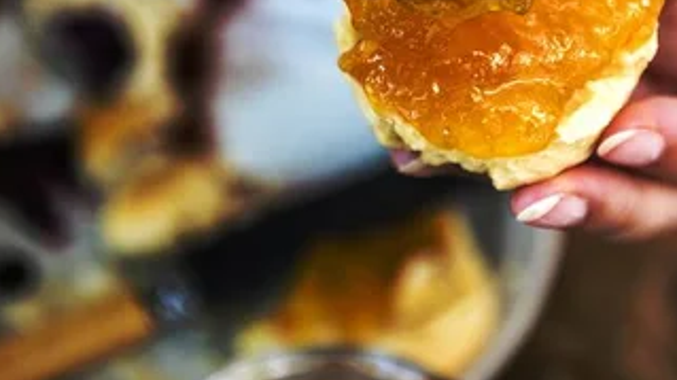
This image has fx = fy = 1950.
Would you say the white ceramic plate at [253, 132] is behind the scone piece at [506, 66], depth-wise, from the camera's view? (Y/N)
Y

what is distance of point [281, 66] to the camera
Tell me briefly.
The distance from the camera to point [281, 66] is 21.4 in.

How far off is point [321, 313] from whoever took this picture? Tell me briefly.
The depth of point [321, 313] is 19.7 in.

Is distance camera to point [349, 330] smaller than 30 in? (Y/N)
Y

